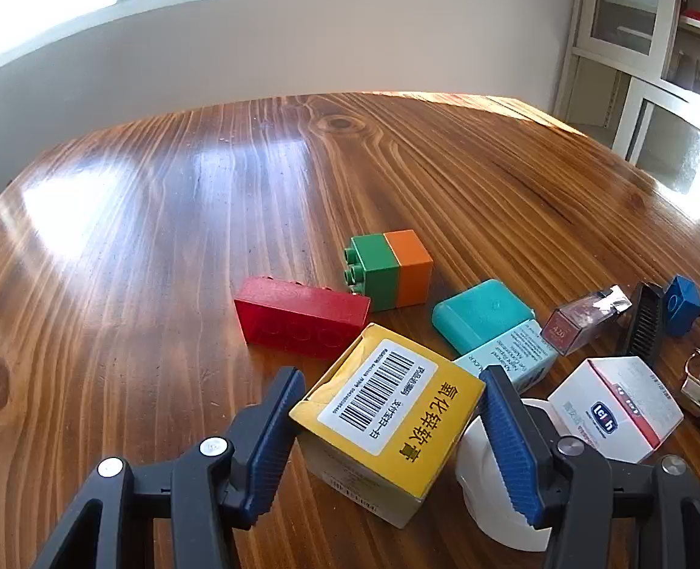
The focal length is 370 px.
pixel (119,330) depth (from camera): 19.3 cm
pixel (286,308) depth (from camera): 16.7 cm
pixel (427,519) depth (from camera): 12.3 cm
